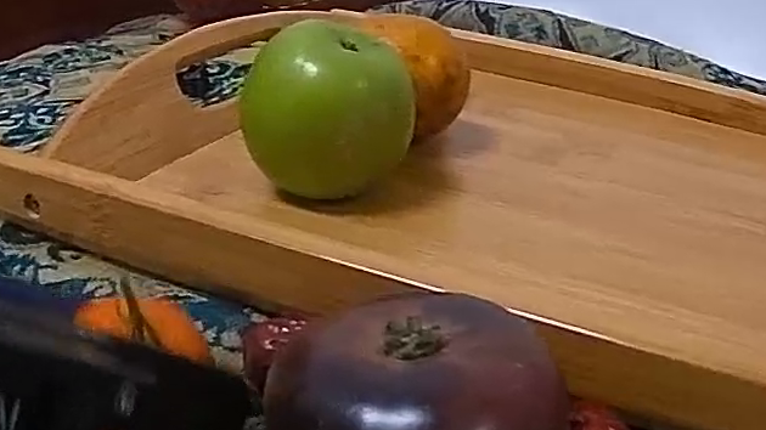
The dark purple round fruit at pixel (x=422, y=412) won't move. To reach it, does the green apple at pixel (x=328, y=94) go up or down in the image?
a: down b: up
a

Toward the dark purple round fruit at pixel (x=422, y=412): must the wooden tray at pixel (x=693, y=237) shift left or right in the frame?
a: left b: right
a

The wooden tray at pixel (x=693, y=237) is fixed in place; which horizontal direction should the green apple at pixel (x=328, y=94) be shifted to reach it?
a: left b: right
b

Along the camera's depth axis, is the green apple at pixel (x=328, y=94) farther or closer than the dark purple round fruit at pixel (x=422, y=412)?
a: farther b: closer
a

When the wooden tray at pixel (x=693, y=237) is moved over to the dark purple round fruit at pixel (x=422, y=412), does it end up farther from the camera or closer to it?
a: farther b: closer
b

Which direction in the image, down or up, should the wooden tray at pixel (x=693, y=237) be moved toward the green apple at pixel (x=328, y=94)?
a: up b: down
a

Does the width of the green apple at pixel (x=328, y=94) fall short of 4.7 inches?
a: No b: Yes
b

